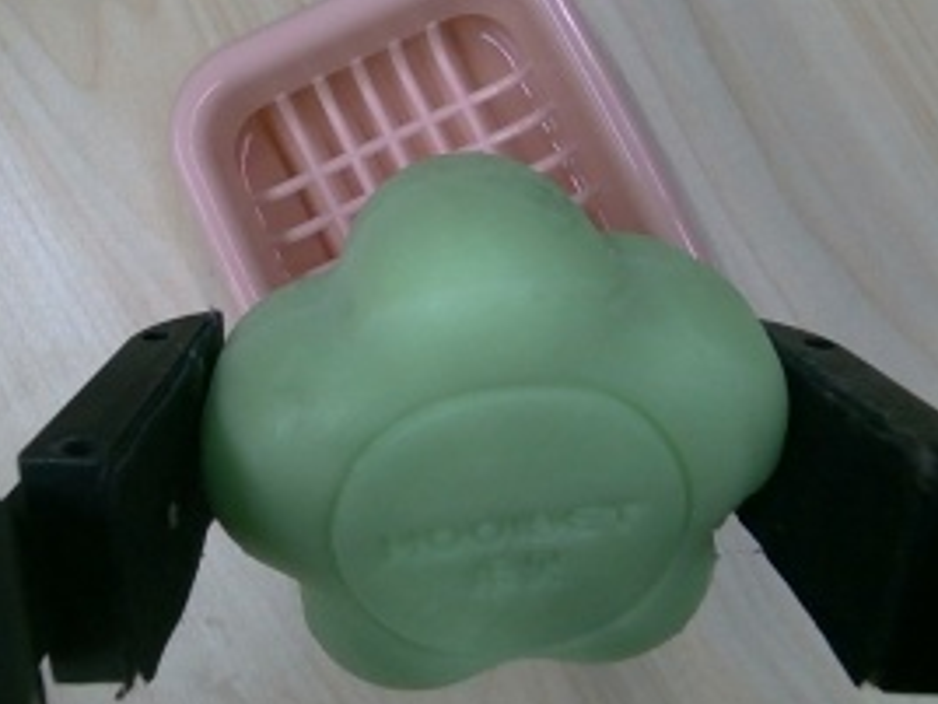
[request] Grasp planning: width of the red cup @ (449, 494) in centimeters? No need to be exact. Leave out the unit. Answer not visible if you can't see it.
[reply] not visible
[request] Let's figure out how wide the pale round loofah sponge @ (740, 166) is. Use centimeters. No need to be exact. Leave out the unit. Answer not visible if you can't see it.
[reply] not visible
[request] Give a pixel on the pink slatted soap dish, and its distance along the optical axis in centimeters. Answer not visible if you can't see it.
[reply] (428, 103), 16 centimeters
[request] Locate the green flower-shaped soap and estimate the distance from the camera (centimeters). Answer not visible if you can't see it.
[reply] (491, 450), 7 centimeters
